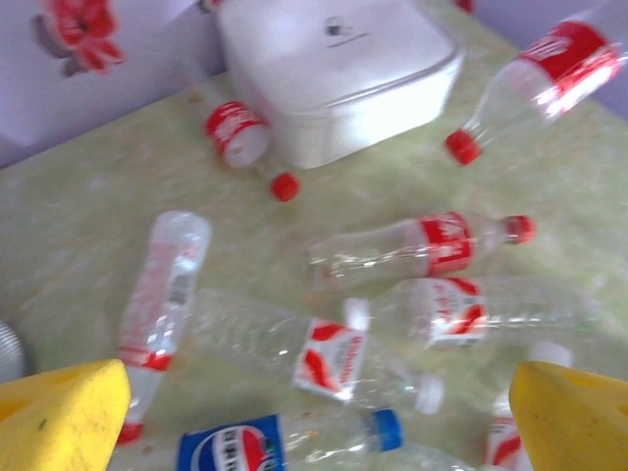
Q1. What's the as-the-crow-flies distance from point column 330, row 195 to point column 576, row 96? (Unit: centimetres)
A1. roughly 25.6 centimetres

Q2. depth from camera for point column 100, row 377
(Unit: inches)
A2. I'd say 3.2 inches.

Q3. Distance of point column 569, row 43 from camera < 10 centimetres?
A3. no

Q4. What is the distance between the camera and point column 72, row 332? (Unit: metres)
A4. About 0.372 metres.

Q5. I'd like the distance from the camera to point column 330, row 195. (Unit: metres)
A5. 0.463 metres, roughly.

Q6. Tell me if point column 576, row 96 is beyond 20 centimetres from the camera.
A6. yes

